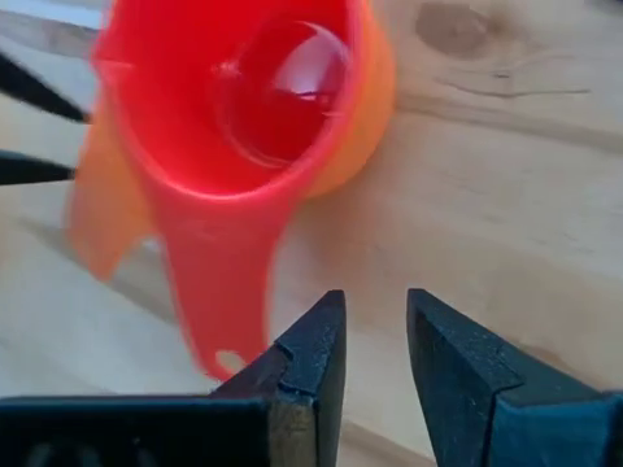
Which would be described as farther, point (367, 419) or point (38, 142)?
point (38, 142)

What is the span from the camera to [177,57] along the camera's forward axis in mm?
145

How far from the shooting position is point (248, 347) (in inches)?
5.14

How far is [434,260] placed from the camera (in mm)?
153

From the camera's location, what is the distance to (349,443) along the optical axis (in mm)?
175

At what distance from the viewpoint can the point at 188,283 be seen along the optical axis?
130 mm

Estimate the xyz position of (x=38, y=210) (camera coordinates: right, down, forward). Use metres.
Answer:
(-0.147, -0.012, 0.235)

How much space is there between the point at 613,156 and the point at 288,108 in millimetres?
112

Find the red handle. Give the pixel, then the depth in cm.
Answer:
[218,305], 12.8 cm

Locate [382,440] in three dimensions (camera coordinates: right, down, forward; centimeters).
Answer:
(2.9, 8.5, 16.9)

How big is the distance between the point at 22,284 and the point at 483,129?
255 millimetres

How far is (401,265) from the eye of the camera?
15.8 centimetres

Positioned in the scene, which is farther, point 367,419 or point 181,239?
point 367,419

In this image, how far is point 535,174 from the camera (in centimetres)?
13.7

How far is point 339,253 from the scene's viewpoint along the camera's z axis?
0.17m

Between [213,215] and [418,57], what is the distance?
9.3 centimetres

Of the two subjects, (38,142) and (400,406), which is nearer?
(400,406)

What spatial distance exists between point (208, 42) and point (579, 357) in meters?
0.17
